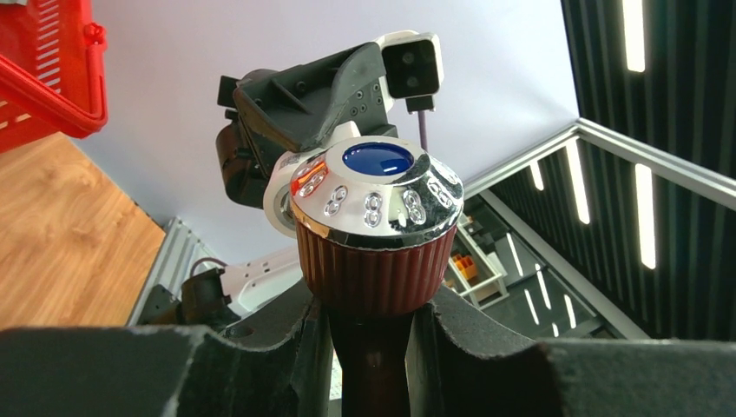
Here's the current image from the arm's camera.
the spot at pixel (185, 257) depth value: 76.0 cm
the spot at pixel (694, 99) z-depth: 203.8 cm
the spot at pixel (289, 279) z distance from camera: 55.3 cm
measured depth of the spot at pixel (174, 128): 71.5 cm
